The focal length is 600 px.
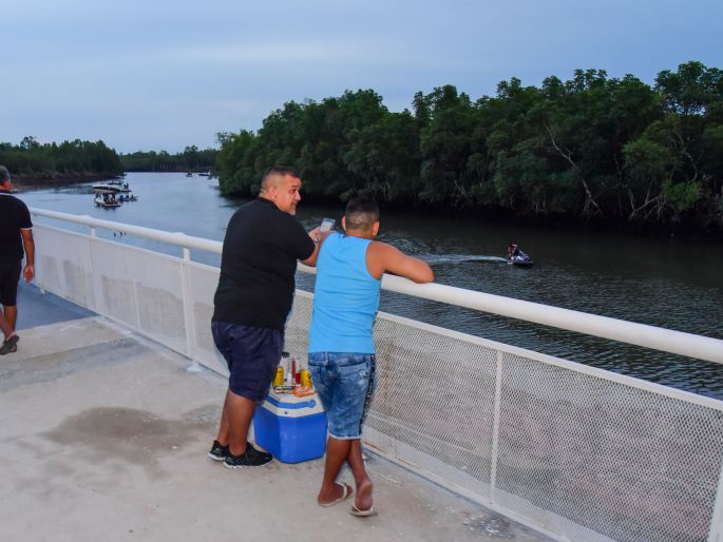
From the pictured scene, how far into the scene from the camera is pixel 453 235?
51.9 metres

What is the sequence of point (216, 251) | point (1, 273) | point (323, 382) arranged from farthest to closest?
1. point (1, 273)
2. point (216, 251)
3. point (323, 382)

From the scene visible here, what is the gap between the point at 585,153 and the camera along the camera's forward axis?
162ft

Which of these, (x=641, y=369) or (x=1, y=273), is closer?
(x=1, y=273)

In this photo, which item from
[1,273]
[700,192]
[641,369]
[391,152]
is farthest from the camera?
[391,152]

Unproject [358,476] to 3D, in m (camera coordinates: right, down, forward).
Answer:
(-0.02, 0.98, 2.86)

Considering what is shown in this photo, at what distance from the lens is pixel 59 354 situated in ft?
16.7

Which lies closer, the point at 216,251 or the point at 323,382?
the point at 323,382

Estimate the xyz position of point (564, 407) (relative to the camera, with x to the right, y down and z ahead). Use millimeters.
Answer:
(832, 562, 2492)

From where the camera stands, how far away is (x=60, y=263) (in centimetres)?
685

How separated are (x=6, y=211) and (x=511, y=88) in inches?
2415

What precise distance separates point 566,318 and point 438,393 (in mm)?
744

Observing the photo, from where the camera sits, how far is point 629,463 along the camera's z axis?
243 cm

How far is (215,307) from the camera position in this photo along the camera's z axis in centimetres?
315

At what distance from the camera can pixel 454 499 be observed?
3.03 m

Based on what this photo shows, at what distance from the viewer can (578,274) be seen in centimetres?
3560

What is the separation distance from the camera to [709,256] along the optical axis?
3972 centimetres

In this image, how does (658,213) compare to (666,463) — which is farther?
(658,213)

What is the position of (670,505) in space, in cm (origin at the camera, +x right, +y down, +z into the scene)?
(119, 90, 235)

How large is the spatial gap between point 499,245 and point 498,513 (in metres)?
44.5

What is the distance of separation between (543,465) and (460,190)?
61.8m

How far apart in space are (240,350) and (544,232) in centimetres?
5204

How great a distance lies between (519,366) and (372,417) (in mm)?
1156
